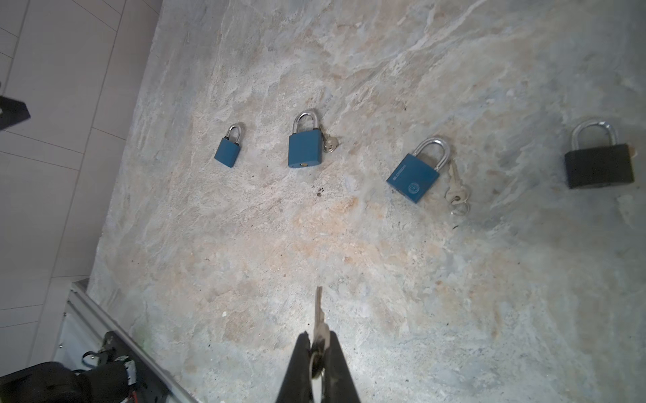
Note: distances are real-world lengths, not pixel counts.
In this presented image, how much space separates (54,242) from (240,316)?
521 millimetres

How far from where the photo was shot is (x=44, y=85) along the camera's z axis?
1.482 feet

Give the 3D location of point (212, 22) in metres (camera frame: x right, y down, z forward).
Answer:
(-0.188, -0.349, 0.432)

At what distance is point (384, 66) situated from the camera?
0.27 metres

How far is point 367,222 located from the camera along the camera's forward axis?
257 millimetres

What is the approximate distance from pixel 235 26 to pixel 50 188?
0.50 m

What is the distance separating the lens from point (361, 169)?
26.8 centimetres

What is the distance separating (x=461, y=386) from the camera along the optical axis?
202 mm

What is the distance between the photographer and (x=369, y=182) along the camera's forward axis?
26.1cm

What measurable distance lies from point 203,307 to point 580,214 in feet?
1.45

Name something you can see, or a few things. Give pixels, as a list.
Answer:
- silver key (319, 314)
- black padlock (598, 169)

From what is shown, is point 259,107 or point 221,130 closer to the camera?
point 259,107

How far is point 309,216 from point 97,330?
1.744 ft

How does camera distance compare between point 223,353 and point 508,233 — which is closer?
point 508,233

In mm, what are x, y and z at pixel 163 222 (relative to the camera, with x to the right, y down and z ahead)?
(-277, 7, 425)

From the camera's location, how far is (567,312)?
0.587 feet

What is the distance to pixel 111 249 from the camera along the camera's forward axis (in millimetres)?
494

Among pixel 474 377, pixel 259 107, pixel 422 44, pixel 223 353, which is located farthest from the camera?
pixel 259 107
